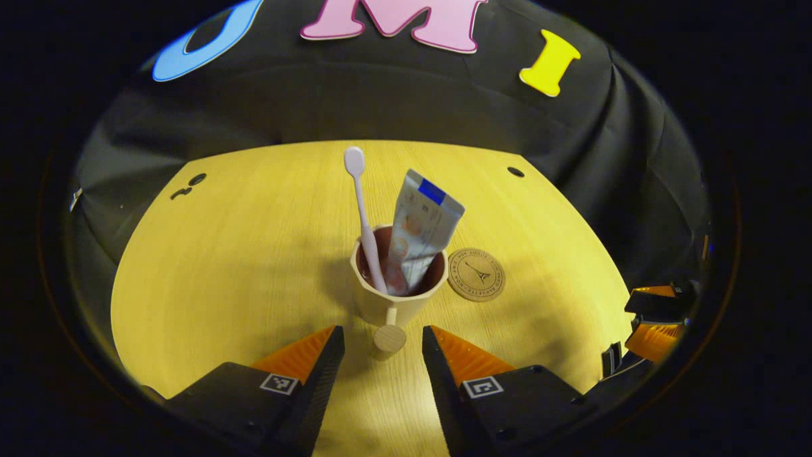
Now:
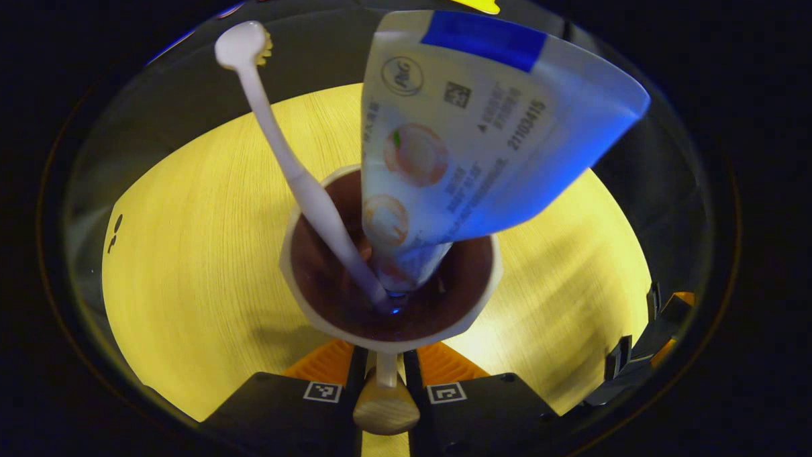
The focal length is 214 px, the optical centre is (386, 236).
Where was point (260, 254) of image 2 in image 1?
hidden
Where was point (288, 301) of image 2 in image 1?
hidden
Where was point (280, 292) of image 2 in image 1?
hidden
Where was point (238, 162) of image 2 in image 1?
[371, 179]
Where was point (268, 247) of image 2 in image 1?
hidden
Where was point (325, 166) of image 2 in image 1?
hidden
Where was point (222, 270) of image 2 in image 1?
hidden
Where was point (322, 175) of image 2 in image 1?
hidden
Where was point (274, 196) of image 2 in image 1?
hidden
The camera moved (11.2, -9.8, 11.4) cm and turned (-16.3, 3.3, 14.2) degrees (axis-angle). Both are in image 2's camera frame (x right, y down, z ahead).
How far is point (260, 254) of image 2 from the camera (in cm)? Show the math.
Match in image 1: hidden, so can't triangulate
Estimated depth ≈ 17.7 cm
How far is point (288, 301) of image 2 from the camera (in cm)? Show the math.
Match in image 1: hidden, so can't triangulate
Estimated depth ≈ 16.0 cm
